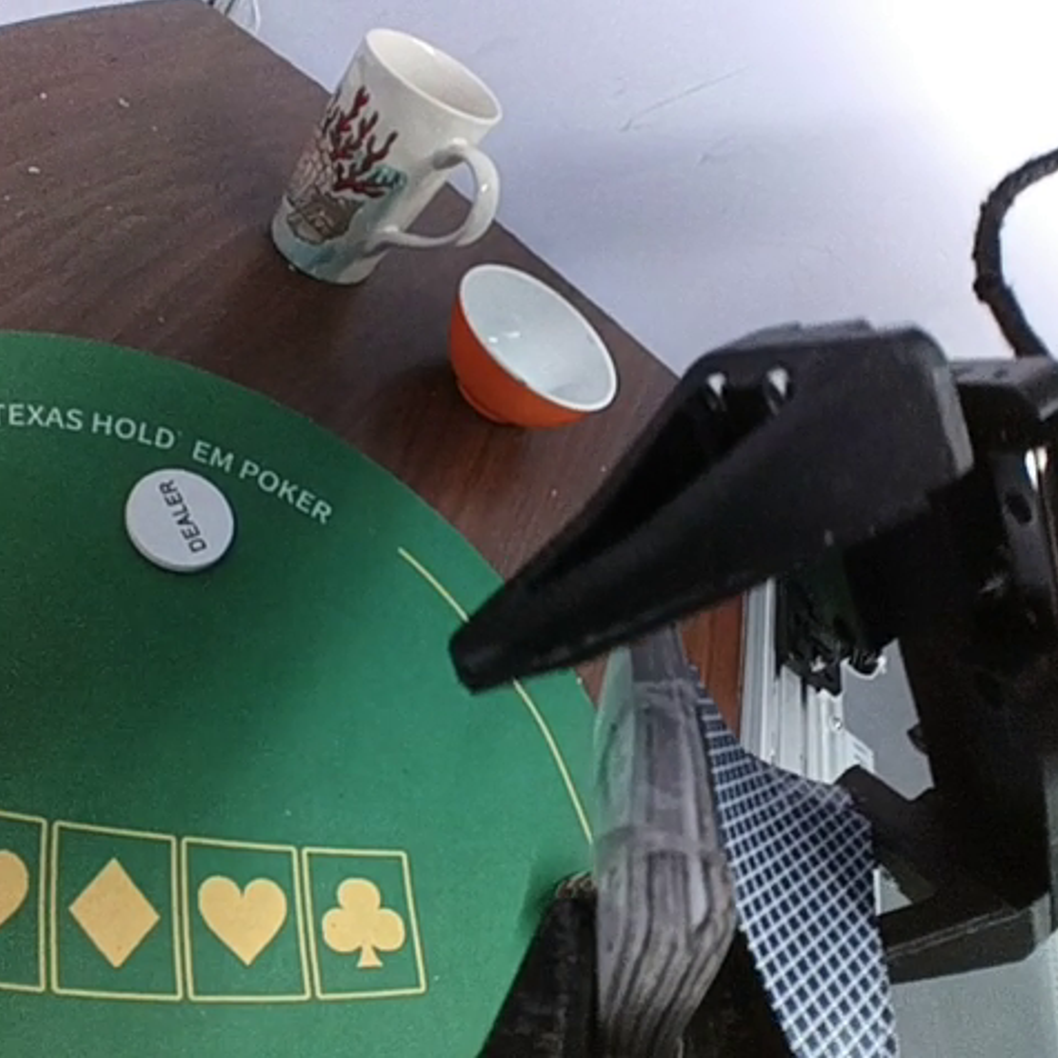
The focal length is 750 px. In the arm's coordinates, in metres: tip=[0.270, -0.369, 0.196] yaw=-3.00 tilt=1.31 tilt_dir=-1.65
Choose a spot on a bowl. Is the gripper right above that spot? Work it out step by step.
Bowl: pixel (510, 374)
Going straight down, the gripper lands at: (278, 1014)
Offset right in the image ≈ 0.012 m
Offset up in the image ≈ 0.317 m
Image right, in the arm's axes = (cos(yaw), sin(yaw)) = (cos(-3.00), sin(-3.00)) = (-0.990, -0.141)
Image up, in the arm's axes = (-sin(yaw), cos(yaw)) = (0.141, -0.990)
Move = offset right × image right + offset up × image up = 0.012 × (-0.990, -0.141) + 0.317 × (0.141, -0.990) = (0.033, -0.316) m
Goal = tip + move = (0.270, -0.369) + (0.033, -0.316) = (0.303, -0.685) m
Length of the move = √(0.033² + (-0.316)²) = 0.318 m
Lined up (within 0.02 m)? 0.318 ≥ 0.02, so no
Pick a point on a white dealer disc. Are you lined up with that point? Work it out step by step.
White dealer disc: pixel (178, 512)
Going straight down, the gripper lands at: (278, 1014)
Offset right in the image ≈ -0.099 m
Offset up in the image ≈ 0.168 m
Image right, in the arm's axes = (cos(yaw), sin(yaw)) = (cos(-3.00), sin(-3.00)) = (-0.990, -0.141)
Image up, in the arm's axes = (-sin(yaw), cos(yaw)) = (0.141, -0.990)
Move = offset right × image right + offset up × image up = -0.099 × (-0.990, -0.141) + 0.168 × (0.141, -0.990) = (0.122, -0.152) m
Goal = tip + move = (0.270, -0.369) + (0.122, -0.152) = (0.392, -0.521) m
Length of the move = √(0.122² + (-0.152)²) = 0.195 m
Lined up (within 0.02 m)? 0.195 ≥ 0.02, so no
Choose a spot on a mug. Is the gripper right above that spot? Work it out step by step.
Mug: pixel (405, 118)
Going straight down, the gripper lands at: (278, 1014)
Offset right in the image ≈ -0.115 m (measured parallel to the ground, though from here the point appears right of the landing spot)
Offset up in the image ≈ 0.359 m
Image right, in the arm's axes = (cos(yaw), sin(yaw)) = (cos(-3.00), sin(-3.00)) = (-0.990, -0.141)
Image up, in the arm's axes = (-sin(yaw), cos(yaw)) = (0.141, -0.990)
Move = offset right × image right + offset up × image up = -0.115 × (-0.990, -0.141) + 0.359 × (0.141, -0.990) = (0.164, -0.339) m
Goal = tip + move = (0.270, -0.369) + (0.164, -0.339) = (0.434, -0.708) m
Length of the move = √(0.164² + (-0.339)²) = 0.377 m
Lined up (within 0.02 m)? 0.377 ≥ 0.02, so no
